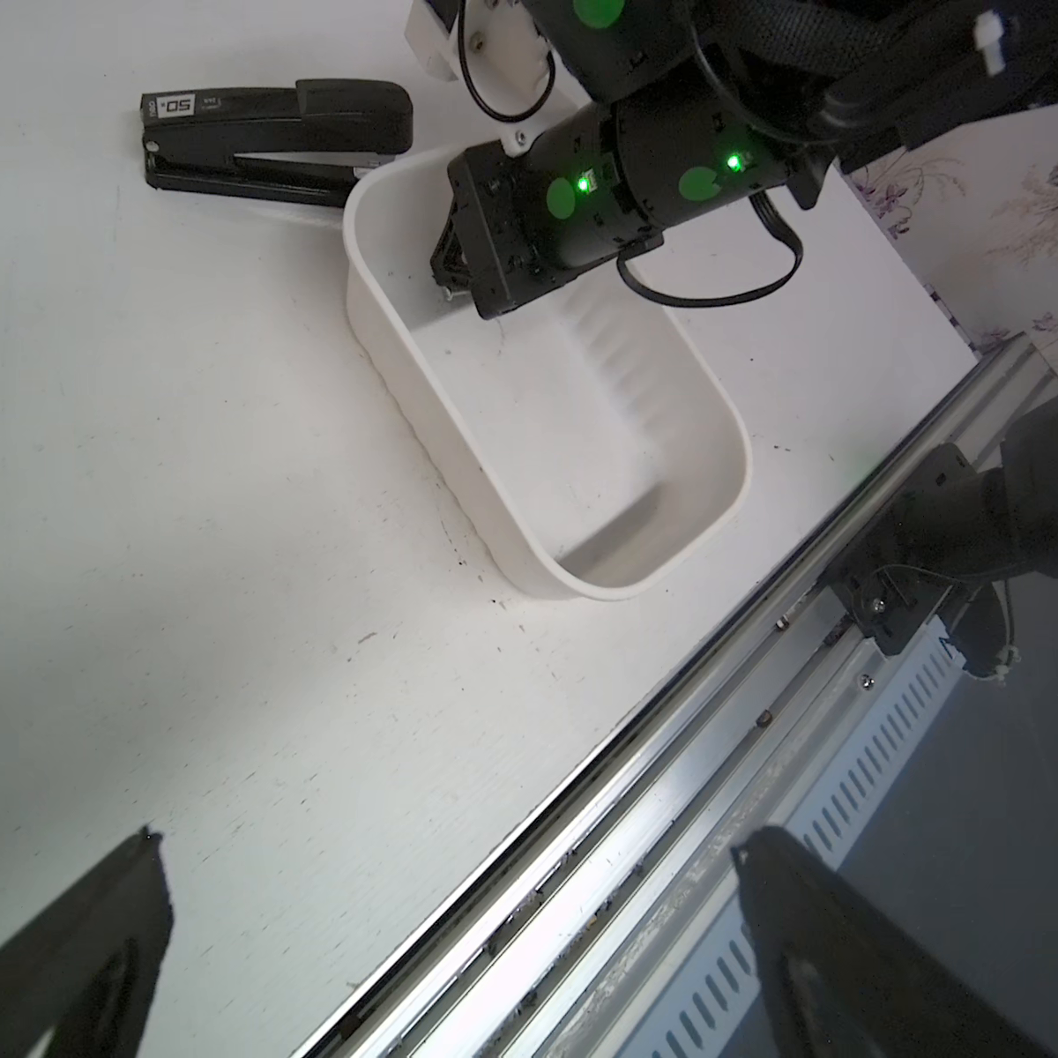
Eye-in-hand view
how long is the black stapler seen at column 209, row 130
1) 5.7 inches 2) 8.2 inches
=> 1
